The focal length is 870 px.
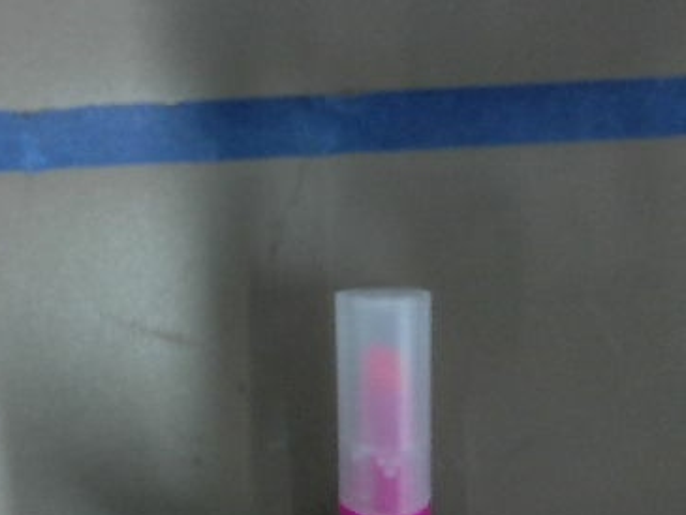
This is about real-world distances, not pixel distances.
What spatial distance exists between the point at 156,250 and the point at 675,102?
0.295 ft

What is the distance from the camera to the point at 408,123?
5.69 inches

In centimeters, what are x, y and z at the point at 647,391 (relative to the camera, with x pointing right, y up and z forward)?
(5.3, -2.3, 15.3)

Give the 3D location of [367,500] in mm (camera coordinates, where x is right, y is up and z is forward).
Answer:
(4, -40, 143)

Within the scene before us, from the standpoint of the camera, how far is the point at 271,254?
0.14 metres

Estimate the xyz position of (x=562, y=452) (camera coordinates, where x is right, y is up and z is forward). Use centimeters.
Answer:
(3.8, -3.4, 15.3)

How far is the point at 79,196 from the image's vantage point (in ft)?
0.46

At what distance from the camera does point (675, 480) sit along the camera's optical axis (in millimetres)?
156

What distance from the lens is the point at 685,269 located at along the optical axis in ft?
0.50

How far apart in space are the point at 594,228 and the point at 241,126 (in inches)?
2.43

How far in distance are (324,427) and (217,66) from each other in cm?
6.3

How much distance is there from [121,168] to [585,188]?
0.08 metres

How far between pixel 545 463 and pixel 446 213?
0.05m

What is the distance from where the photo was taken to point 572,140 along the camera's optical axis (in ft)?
0.48

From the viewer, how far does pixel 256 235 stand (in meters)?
0.14

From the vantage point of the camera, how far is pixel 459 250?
0.485ft

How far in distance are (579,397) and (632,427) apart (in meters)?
0.01

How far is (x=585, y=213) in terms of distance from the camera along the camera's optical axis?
149 millimetres
